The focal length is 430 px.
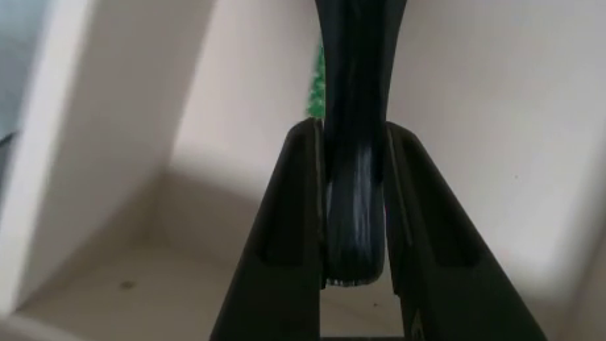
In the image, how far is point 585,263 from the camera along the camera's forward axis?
0.308 metres

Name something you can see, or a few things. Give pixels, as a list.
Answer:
- spoon (353, 67)

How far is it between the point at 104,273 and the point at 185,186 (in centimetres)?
8.7

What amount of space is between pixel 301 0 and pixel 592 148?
9.55 inches

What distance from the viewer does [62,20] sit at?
0.602 ft

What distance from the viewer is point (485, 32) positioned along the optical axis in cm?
30.8

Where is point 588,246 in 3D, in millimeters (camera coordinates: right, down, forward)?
(209, 56, 309)

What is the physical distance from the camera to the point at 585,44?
11.82 inches

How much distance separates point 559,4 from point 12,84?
0.905 metres

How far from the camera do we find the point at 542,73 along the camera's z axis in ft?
1.008

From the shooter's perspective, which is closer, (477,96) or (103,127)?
(103,127)

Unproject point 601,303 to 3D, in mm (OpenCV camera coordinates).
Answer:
(199, 89, 282)

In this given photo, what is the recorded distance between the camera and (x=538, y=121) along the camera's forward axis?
311mm

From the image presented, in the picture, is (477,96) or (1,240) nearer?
(1,240)

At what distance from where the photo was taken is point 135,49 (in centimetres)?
23.3

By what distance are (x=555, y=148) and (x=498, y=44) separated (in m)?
0.089

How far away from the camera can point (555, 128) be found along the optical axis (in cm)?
31.0
